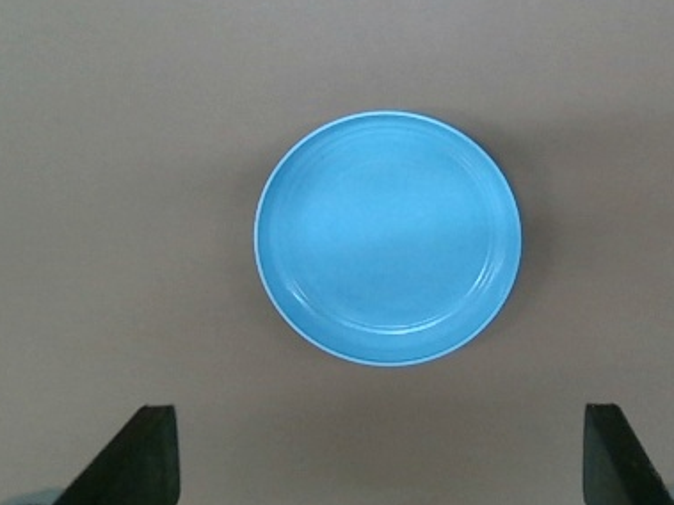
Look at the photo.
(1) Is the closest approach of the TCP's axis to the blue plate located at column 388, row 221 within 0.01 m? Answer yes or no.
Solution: no
